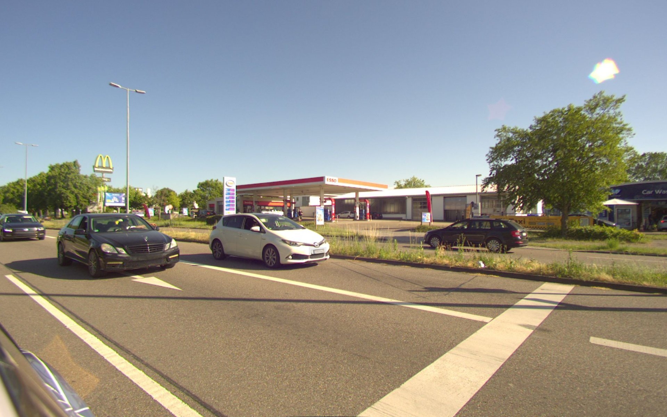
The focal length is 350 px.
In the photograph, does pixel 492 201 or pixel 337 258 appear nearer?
pixel 337 258

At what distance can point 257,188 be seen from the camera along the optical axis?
181 feet

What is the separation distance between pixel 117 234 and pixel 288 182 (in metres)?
41.7

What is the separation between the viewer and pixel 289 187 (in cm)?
5039

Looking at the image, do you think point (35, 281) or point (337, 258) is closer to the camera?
point (35, 281)

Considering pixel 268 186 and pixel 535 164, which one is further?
pixel 268 186

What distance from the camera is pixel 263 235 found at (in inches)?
371

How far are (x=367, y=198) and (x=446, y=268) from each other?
6079cm

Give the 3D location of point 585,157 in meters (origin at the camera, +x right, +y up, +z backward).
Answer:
(15.51, 2.90, -20.94)

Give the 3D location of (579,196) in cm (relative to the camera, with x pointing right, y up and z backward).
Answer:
(1608, 68, -2214)

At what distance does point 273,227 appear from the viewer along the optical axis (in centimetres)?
1113

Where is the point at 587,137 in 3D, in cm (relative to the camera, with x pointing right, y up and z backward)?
(1513, 397, -2021)

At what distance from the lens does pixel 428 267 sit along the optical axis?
29.7 ft

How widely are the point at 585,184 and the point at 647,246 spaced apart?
216 inches

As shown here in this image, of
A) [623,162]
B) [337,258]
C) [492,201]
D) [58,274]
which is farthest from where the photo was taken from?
[492,201]

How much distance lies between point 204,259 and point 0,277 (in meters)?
4.78

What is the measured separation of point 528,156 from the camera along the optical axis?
82.4 feet

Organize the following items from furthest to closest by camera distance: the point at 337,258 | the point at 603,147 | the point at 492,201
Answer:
the point at 492,201 > the point at 603,147 > the point at 337,258

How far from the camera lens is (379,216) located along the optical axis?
64.6 metres

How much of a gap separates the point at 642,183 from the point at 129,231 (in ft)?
126

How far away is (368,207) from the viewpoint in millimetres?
56233

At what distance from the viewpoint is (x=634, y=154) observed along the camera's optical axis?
21567mm

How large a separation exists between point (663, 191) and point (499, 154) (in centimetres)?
1796
